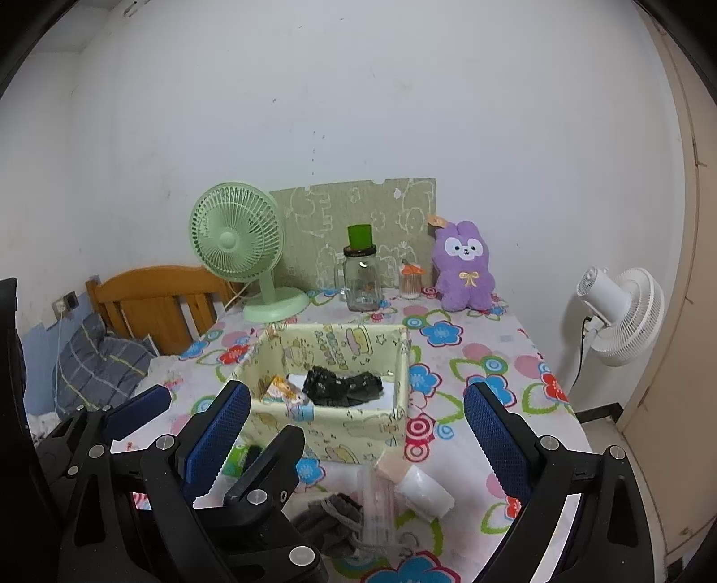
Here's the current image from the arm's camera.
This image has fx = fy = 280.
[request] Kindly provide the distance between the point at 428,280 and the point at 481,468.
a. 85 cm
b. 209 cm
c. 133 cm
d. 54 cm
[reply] d
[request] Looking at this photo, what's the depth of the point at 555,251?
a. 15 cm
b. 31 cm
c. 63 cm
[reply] c
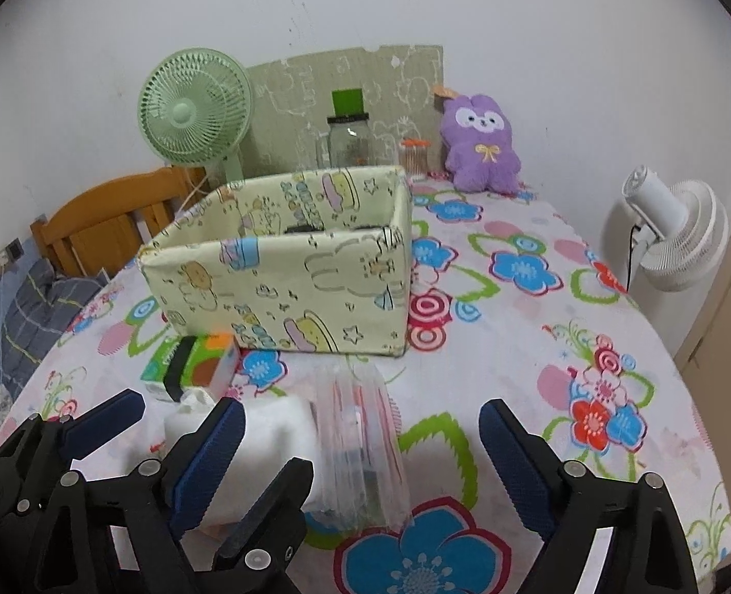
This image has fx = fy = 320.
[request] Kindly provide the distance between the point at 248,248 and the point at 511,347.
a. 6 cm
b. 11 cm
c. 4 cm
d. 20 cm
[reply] d
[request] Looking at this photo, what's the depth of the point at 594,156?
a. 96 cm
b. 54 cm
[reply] b
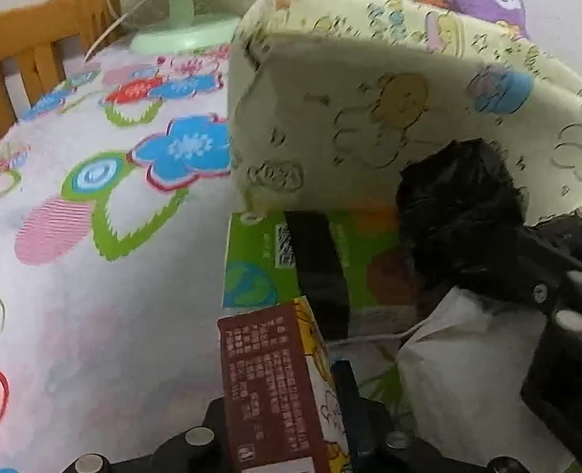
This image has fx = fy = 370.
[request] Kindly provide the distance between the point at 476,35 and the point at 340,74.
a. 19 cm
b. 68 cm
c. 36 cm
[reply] a
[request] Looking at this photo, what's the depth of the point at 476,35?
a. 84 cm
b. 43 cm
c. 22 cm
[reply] c
